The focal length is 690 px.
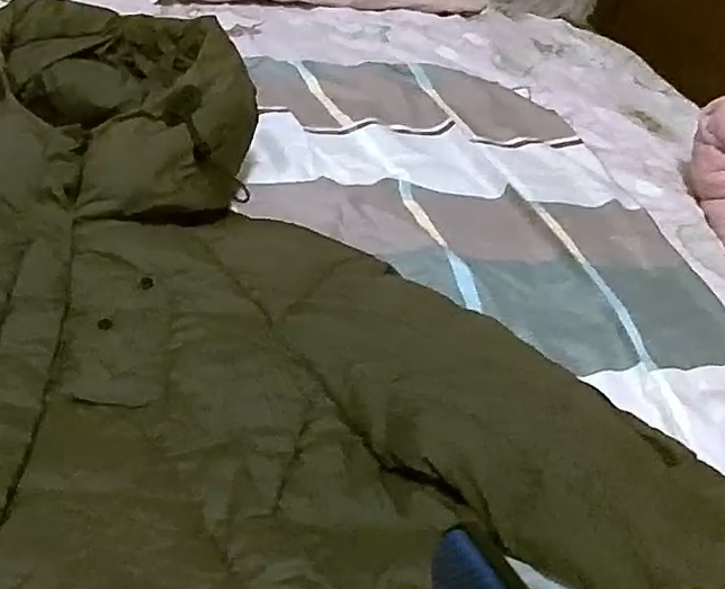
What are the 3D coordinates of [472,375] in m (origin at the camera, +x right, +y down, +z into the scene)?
(0.081, 0.056, 0.497)

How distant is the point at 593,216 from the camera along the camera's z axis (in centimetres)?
84.5

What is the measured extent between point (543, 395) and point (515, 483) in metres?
0.09

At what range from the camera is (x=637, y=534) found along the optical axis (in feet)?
1.39

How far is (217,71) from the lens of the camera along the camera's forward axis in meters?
0.61

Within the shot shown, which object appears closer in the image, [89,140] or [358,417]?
[358,417]

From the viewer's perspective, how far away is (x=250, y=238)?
0.59 metres

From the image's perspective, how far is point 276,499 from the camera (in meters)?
0.40

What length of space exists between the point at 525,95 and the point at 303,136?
0.48 m

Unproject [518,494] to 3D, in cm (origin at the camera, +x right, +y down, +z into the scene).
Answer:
(10.5, 12.3, 42.6)

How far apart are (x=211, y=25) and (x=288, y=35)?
1.605 ft

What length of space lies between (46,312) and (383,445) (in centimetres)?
26.0

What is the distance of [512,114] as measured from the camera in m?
1.01

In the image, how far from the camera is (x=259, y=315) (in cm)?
52.1

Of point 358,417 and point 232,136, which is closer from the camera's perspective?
point 358,417

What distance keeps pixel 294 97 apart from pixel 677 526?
2.261ft

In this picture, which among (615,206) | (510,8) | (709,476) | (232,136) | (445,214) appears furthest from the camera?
(510,8)

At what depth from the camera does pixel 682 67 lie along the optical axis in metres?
1.57

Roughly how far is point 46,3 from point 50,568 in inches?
23.67

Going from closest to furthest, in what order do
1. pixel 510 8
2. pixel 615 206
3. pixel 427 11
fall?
pixel 615 206, pixel 427 11, pixel 510 8

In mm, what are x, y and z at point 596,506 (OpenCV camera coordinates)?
(162, 132, 430)

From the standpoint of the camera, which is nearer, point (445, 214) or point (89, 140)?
point (89, 140)

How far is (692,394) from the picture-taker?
632mm
